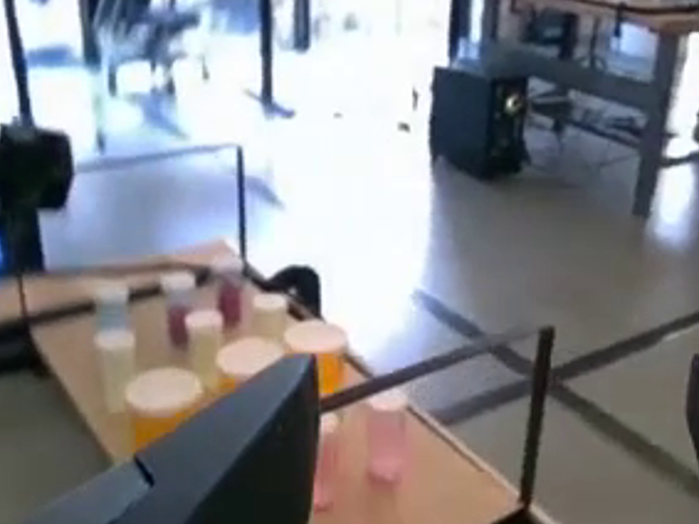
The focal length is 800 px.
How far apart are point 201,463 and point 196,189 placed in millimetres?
3635

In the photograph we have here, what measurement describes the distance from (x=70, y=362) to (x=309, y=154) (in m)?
3.642

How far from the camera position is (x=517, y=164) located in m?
3.981

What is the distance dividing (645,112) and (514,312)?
118.2cm

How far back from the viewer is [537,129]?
4253 mm

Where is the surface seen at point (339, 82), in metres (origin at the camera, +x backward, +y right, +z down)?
(-4.686, -0.046, -1.026)

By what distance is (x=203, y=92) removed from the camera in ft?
15.131

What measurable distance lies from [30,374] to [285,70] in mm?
4024

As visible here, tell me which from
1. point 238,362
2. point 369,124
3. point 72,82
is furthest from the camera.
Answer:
point 369,124

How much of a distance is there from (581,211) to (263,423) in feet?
12.241

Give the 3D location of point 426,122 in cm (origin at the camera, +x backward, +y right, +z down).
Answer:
(-455.3, 43.8, -78.7)

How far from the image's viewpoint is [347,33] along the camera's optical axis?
15.257ft

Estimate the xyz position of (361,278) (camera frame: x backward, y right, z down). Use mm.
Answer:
(-2997, 52, 58)

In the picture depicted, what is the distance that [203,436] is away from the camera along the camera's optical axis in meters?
0.083

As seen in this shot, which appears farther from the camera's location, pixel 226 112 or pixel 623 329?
pixel 226 112

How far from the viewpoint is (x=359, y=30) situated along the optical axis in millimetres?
4666

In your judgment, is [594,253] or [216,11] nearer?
[594,253]

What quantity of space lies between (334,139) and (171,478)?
4.512 m

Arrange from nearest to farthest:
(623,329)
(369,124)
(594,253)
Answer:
(623,329)
(594,253)
(369,124)

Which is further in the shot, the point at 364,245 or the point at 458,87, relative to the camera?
the point at 458,87

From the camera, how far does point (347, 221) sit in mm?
3493

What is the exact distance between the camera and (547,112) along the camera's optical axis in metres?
3.955

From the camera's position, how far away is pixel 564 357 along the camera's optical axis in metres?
2.453
